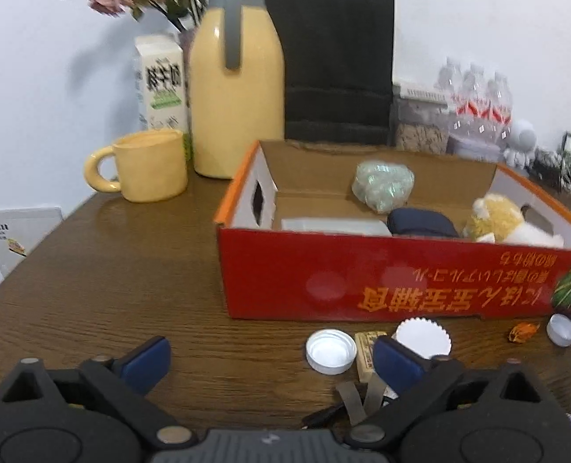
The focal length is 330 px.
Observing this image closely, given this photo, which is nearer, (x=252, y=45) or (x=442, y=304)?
(x=442, y=304)

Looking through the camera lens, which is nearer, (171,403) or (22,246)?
(171,403)

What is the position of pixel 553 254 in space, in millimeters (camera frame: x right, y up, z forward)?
(194, -12, 180)

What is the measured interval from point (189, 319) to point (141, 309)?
0.132 feet

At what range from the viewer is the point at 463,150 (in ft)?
1.81

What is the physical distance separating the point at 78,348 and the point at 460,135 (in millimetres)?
718

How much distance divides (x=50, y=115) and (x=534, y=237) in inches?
38.32

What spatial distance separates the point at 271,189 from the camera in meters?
0.38

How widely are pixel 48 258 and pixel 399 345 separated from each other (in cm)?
33.3

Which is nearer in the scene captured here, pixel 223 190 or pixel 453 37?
pixel 223 190

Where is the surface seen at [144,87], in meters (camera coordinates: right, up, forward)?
(-0.225, 0.240, 0.467)

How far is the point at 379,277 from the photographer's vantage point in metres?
0.19

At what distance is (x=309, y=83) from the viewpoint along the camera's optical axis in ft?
1.76

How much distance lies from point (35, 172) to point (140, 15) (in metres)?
0.58

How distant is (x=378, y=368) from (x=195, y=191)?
35.7cm

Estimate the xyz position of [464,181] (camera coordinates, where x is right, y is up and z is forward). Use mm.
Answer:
(239, 71, 392)

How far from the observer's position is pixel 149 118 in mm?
493

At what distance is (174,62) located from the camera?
473 mm

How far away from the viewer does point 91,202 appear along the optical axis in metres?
0.40

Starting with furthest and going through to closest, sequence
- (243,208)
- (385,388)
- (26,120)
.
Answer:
(26,120) → (243,208) → (385,388)

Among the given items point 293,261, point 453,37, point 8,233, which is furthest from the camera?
point 8,233

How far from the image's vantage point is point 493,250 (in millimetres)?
180

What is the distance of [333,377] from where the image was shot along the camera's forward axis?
0.578 feet
